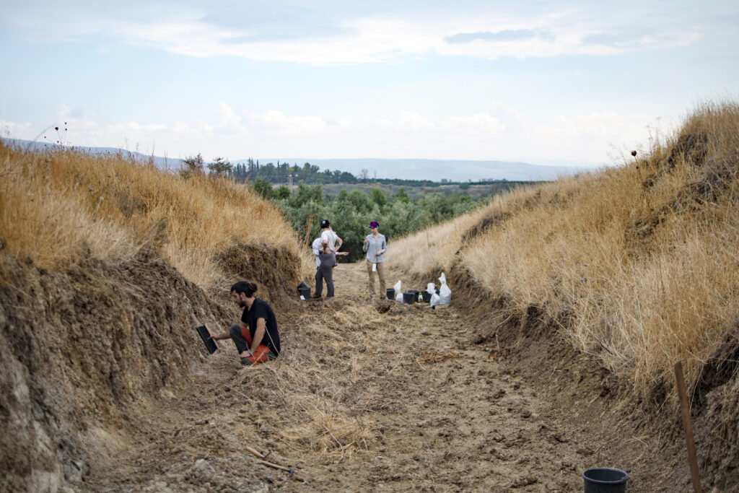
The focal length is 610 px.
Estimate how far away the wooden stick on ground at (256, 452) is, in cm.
539.8
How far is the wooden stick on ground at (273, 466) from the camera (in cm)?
528.5
